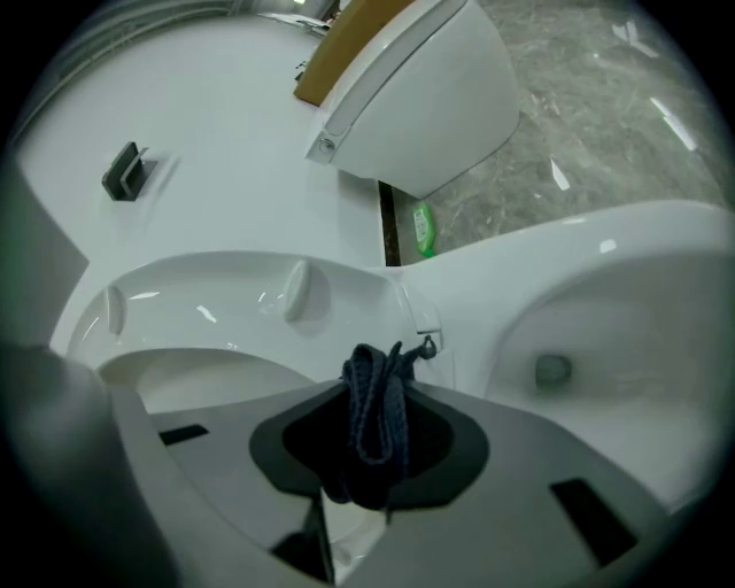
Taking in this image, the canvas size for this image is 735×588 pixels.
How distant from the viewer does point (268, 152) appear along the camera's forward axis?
493 mm

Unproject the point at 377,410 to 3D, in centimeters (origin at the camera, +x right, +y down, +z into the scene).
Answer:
(0.3, 6.7, 9.0)

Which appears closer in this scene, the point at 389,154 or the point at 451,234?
the point at 389,154

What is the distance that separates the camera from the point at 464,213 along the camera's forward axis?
0.539 m

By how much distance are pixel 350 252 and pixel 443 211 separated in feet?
1.293

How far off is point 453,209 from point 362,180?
1.506ft

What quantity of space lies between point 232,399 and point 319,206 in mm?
642

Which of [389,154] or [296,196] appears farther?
[296,196]

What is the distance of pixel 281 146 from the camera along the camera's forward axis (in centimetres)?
53.0

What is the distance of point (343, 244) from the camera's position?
0.623 meters

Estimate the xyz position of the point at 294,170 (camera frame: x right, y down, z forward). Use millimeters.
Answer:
(-297, -482, 551)

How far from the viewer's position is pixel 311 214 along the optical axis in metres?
0.567

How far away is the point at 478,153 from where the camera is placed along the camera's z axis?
17.43 inches

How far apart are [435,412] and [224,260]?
0.172 metres

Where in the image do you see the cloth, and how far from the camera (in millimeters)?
(373, 402), 90 millimeters

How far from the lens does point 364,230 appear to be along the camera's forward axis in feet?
2.288

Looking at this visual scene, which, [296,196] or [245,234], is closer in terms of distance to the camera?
[245,234]

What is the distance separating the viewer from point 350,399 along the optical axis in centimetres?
9.4
